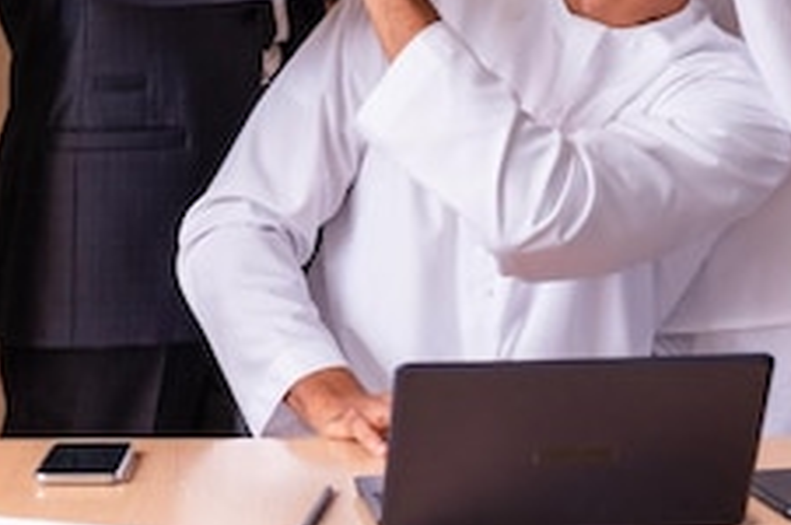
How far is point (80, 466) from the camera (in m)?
2.324
